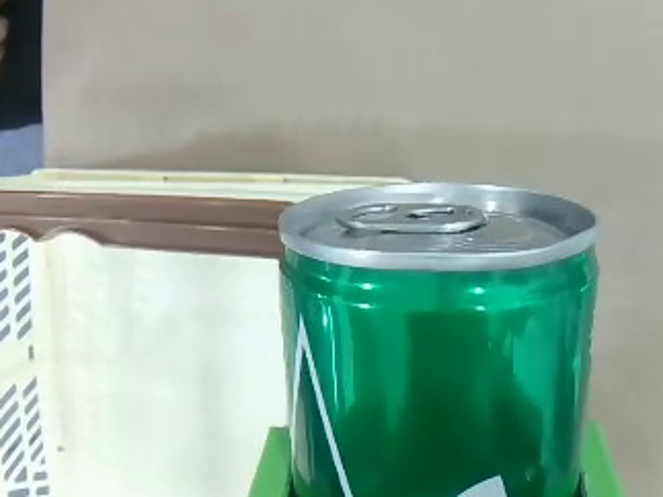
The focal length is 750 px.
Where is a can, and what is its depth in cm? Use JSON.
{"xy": [438, 302], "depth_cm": 10.0}
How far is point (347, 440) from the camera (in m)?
0.108
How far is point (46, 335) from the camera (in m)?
0.450
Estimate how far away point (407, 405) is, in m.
0.104
